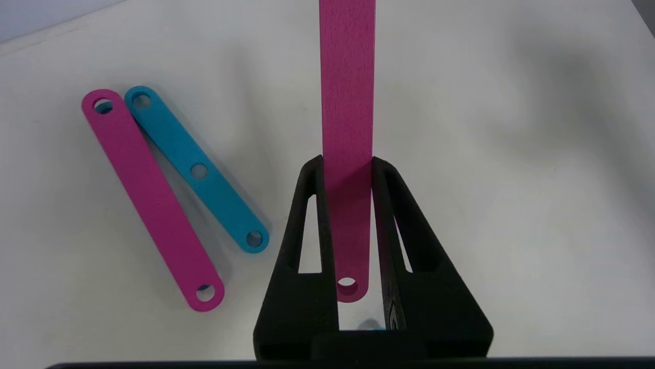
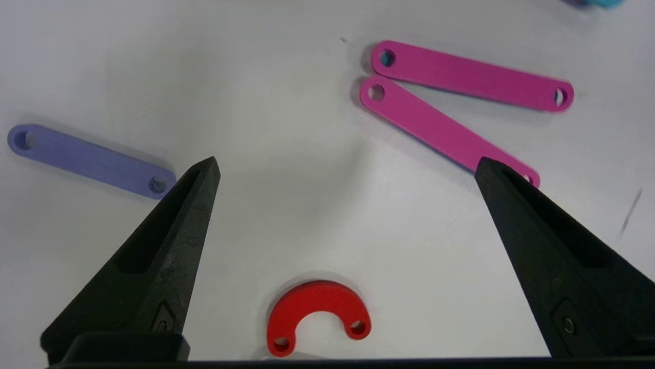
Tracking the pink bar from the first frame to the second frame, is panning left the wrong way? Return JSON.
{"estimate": "yes"}
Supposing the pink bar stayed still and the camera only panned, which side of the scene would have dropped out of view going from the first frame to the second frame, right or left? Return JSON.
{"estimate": "right"}
